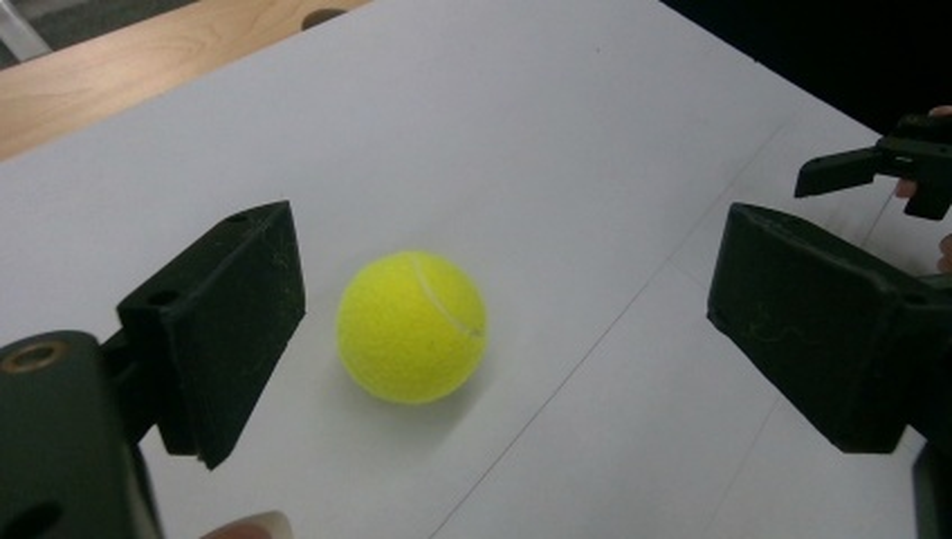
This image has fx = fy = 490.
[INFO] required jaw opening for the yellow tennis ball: 2.4 inches
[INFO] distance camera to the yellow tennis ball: 7.4 inches
